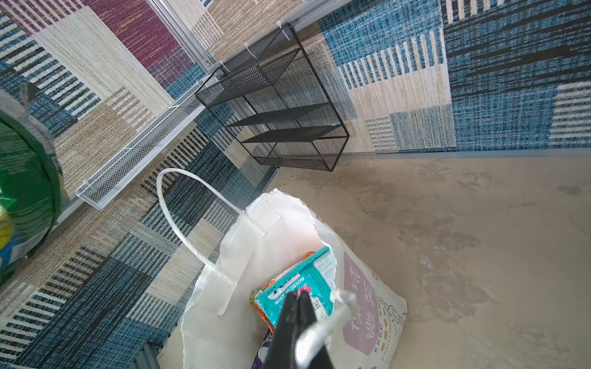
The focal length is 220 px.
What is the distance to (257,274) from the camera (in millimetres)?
341

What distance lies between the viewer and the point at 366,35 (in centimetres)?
43.2

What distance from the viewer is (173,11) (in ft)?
2.061

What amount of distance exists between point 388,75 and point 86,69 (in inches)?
28.47

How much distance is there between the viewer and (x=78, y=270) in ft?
1.796

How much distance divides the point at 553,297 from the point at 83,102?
0.954m

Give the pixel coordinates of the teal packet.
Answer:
[298,285]

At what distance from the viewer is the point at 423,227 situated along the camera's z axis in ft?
1.396

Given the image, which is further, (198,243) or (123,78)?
(198,243)

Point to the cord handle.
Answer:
(328, 322)

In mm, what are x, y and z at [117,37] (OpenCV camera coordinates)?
(-469, -363, 568)

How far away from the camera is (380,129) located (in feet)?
1.906

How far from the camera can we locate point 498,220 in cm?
36.6

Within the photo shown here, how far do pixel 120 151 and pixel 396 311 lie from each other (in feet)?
2.311

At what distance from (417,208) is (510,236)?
0.476ft

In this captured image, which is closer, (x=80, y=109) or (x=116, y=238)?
(x=80, y=109)

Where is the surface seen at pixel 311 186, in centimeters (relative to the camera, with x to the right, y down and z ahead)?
(5.3, 0.5, 69.4)

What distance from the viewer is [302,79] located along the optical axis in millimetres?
588

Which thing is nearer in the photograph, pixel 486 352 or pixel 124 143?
pixel 486 352
